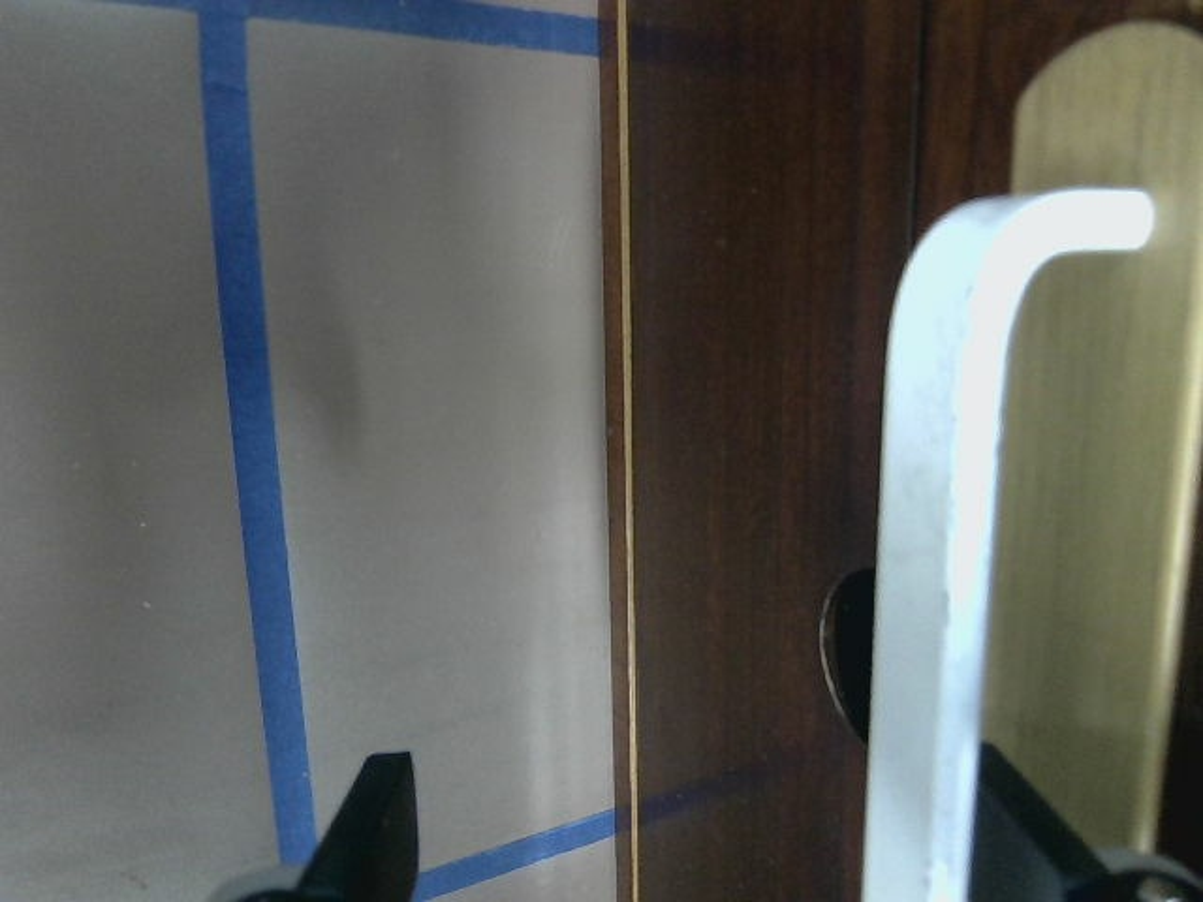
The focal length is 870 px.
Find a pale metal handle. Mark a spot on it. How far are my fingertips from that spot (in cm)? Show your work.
Where the fingertips would meet: pixel (674, 767), depth ≈ 16.0 cm
Pale metal handle: pixel (950, 545), depth ≈ 10.7 cm
Ahead = object depth − fingertip depth = 10.7 − 16.0 = -5.3 cm
Right of the fingertips ≈ 3.0 cm
Down from the fingertips ≈ -4.6 cm
Total distance = √(ahead² + right² + down²) = √((-5.3)² + 3.0² + (-4.6)²) = 7.6 cm
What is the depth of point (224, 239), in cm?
20.3
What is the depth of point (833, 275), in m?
0.173
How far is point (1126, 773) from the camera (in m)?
0.118
